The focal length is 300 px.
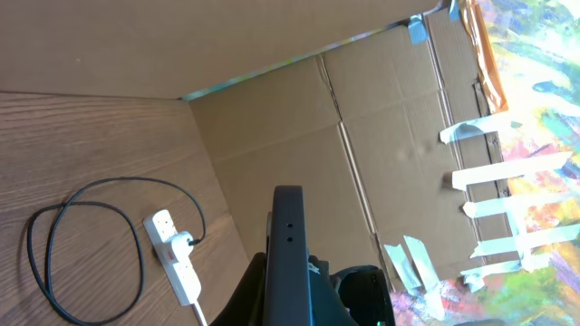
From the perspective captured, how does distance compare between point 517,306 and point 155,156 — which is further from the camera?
point 517,306

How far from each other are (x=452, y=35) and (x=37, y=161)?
38.95 inches

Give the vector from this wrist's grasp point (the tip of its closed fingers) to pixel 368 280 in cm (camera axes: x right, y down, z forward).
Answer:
(7.4, 7.6, 18.0)

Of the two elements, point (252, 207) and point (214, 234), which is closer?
point (214, 234)

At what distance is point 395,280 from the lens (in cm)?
96.7

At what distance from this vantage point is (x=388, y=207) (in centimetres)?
92.8

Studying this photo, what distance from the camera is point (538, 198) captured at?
2.858ft

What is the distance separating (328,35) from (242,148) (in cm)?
43.3

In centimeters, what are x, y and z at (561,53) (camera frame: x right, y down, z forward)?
(74.6, -30.2, 80.5)

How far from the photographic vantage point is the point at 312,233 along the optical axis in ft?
3.192

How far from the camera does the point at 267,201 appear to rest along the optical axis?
0.975 m

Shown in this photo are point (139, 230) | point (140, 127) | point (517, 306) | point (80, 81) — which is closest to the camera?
point (80, 81)

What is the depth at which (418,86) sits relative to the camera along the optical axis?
85.9 centimetres

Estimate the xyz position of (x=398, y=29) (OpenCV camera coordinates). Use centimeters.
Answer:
(30.9, -38.5, 84.1)

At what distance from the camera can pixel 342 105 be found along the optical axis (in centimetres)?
88.8

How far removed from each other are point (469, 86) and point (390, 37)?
27.1 cm

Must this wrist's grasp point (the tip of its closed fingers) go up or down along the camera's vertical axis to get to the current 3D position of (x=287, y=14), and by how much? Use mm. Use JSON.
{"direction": "up", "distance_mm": 291}

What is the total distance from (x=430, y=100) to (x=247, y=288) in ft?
3.030

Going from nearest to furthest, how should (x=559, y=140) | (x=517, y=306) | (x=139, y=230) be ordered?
(x=139, y=230) → (x=559, y=140) → (x=517, y=306)

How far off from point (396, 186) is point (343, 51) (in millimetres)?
441

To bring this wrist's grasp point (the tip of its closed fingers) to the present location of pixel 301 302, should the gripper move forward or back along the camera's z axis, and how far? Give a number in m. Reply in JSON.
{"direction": "back", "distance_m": 0.029}

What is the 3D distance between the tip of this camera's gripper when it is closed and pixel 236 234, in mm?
929

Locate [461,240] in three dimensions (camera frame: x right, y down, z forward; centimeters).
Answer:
(53.9, 24.3, 92.1)

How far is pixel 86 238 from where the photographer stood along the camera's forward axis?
1.497ft

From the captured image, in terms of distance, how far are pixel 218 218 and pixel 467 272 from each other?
2.655ft

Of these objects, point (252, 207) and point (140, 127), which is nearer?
point (140, 127)

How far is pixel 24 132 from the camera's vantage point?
41.6 cm
